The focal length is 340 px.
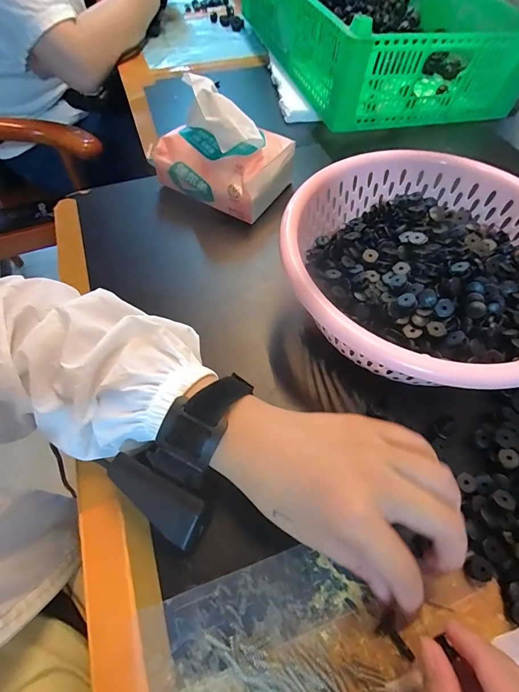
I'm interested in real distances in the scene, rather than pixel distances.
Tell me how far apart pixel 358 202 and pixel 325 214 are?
0.042 m

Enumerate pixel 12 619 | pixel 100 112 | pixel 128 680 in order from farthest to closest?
pixel 100 112, pixel 12 619, pixel 128 680

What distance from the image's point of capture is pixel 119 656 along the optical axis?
7.79 inches

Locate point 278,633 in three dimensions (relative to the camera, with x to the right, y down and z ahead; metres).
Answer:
(0.011, 0.170, 0.202)

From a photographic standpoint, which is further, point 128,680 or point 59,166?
point 59,166

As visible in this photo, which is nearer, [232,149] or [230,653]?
[230,653]

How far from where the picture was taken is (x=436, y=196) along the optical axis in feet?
1.092

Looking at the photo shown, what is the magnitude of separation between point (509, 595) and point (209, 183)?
418 millimetres

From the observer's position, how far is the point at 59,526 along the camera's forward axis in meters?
0.355

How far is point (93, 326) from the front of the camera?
0.772 ft

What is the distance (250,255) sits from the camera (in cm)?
37.6

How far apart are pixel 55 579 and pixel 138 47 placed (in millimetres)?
812

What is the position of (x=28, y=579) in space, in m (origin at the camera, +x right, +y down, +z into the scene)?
(-0.182, 0.185, 0.271)

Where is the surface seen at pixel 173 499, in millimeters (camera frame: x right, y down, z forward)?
(-52, 93, 208)

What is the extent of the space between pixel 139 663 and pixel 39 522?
0.181 metres

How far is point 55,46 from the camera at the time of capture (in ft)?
1.832

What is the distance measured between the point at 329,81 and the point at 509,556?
0.549 meters

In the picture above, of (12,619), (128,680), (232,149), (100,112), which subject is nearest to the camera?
(128,680)

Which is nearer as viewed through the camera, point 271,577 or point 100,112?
point 271,577

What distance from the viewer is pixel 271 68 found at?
1.821ft

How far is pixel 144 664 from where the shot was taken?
0.196 meters

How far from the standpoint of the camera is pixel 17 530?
11.38 inches

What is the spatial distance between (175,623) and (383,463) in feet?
0.516
